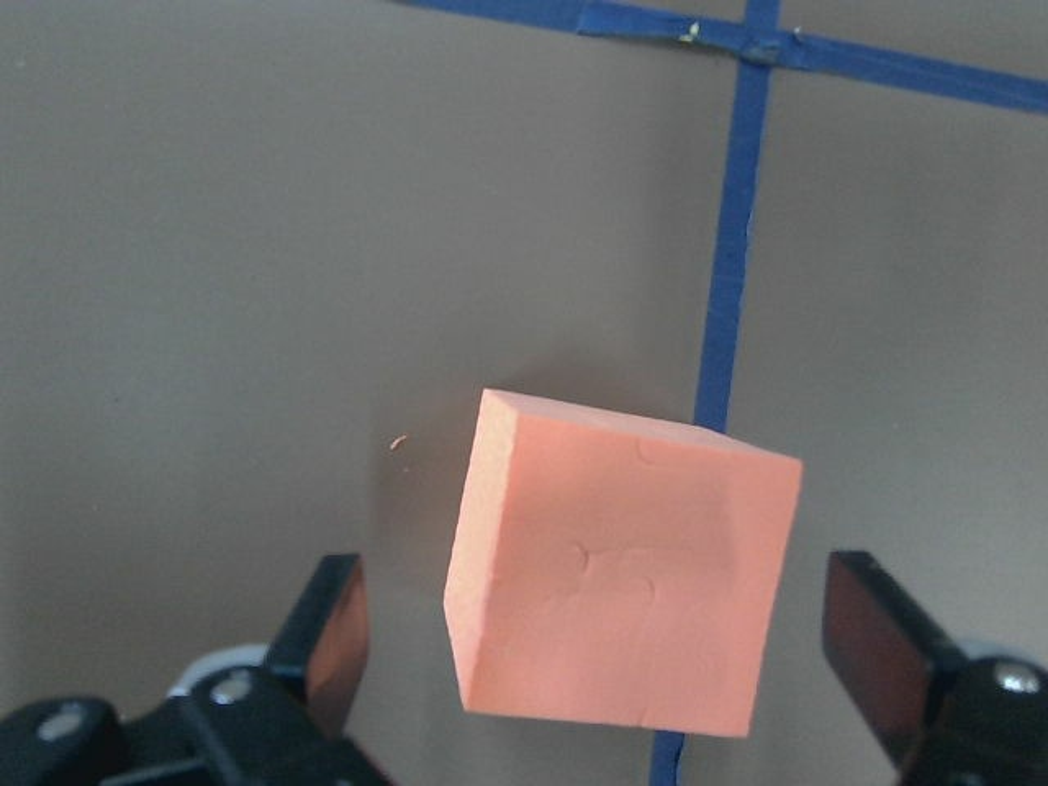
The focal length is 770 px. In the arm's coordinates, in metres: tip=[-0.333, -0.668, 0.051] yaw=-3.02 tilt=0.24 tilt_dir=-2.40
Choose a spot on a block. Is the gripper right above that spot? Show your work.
Block: at (619, 539)
Spot straight below the gripper: (592, 576)
Offset right in the image ≈ 0.003 m
Offset up in the image ≈ 0.010 m
Image right, in the arm's axes = (cos(yaw), sin(yaw)) = (cos(-3.02), sin(-3.02)) = (-0.993, -0.121)
Image up, in the arm's axes = (-sin(yaw), cos(yaw)) = (0.121, -0.993)
Move = offset right × image right + offset up × image up = 0.003 × (-0.993, -0.121) + 0.010 × (0.121, -0.993) = (-0.002, -0.010) m
Target = tip + move = (-0.333, -0.668) + (-0.002, -0.010) = (-0.335, -0.678) m
Length of the move = √((-0.002)² + (-0.010)²) = 0.010 m
Lined up (within 0.02 m)? 0.010 < 0.02, so yes
